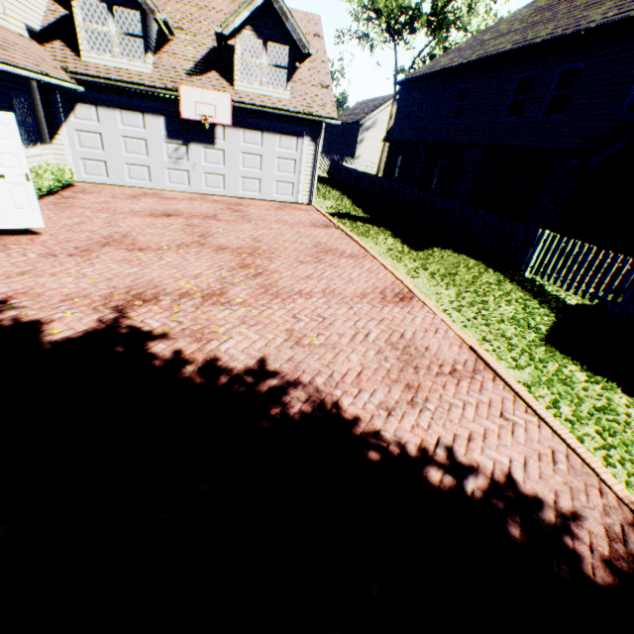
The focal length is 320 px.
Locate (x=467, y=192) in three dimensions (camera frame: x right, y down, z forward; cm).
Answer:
(759, -629, 1603)

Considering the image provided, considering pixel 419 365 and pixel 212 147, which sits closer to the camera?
pixel 419 365

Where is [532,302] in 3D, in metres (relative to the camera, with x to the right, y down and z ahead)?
(5.43, -0.36, 7.99)

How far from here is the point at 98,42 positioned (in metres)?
15.7

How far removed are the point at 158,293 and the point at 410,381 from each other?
4726mm

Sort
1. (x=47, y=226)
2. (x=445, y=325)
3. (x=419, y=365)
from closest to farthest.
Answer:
(x=419, y=365) < (x=445, y=325) < (x=47, y=226)

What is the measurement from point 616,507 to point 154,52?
679 inches

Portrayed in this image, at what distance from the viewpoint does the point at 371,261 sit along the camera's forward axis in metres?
9.11

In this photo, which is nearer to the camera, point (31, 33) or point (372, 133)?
point (31, 33)

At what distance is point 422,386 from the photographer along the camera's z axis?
484 cm

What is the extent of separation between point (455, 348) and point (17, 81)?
47.5 feet

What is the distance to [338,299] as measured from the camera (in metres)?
6.75

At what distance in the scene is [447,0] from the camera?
30.5 m

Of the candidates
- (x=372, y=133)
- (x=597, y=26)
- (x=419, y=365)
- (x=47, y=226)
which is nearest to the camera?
(x=419, y=365)

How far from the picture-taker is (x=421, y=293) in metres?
7.67

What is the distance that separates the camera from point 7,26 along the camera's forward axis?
30.2ft

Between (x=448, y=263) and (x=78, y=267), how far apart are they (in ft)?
30.4

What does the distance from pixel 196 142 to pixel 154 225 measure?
547 centimetres

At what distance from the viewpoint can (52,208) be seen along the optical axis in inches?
360

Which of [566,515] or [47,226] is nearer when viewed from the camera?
[566,515]

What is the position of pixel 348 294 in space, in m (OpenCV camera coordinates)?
(0.69, -0.49, 7.02)

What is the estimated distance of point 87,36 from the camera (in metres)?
11.0

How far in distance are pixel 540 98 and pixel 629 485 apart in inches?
562
